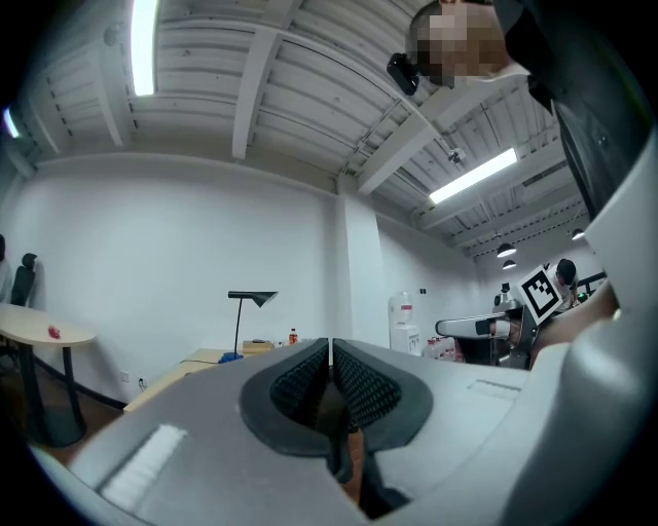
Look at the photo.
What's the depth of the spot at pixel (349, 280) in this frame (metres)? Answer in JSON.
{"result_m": 1.62}
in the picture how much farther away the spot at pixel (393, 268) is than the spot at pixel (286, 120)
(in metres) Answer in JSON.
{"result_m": 0.99}
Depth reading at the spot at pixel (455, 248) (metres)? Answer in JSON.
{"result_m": 4.12}
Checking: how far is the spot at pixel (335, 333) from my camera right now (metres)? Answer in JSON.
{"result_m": 1.65}
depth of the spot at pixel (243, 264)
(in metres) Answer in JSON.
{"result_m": 1.39}
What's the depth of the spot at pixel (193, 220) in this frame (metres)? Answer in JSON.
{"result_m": 1.23}
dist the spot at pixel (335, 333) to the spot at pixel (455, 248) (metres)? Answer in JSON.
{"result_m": 4.88}
